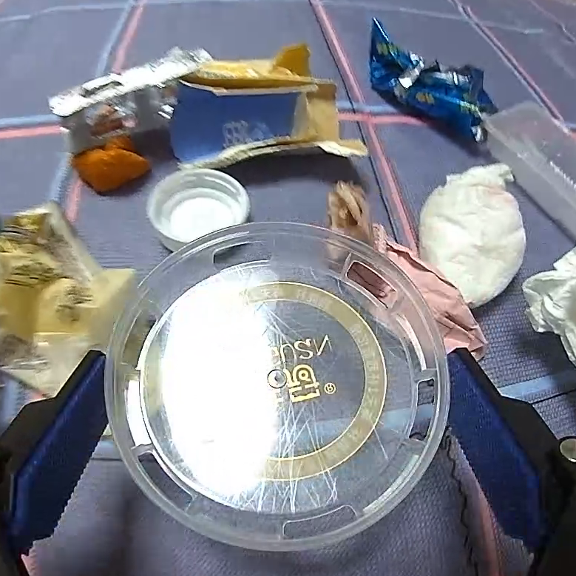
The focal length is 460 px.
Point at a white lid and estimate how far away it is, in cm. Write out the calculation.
Pixel: (190, 205)
Edges: (150, 221), (240, 184)
Size in pixels = √((240 − 150)² + (221 − 184)²) = 97 px
True size ≈ 3.8 cm
Depth = focal length × true size / size in pixels = 460 × 3.8 / 97 = 18.0 cm
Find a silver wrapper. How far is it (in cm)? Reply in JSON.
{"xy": [132, 101], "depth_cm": 18.4}
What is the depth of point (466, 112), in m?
0.219
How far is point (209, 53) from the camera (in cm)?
28.6
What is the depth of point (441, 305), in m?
0.142
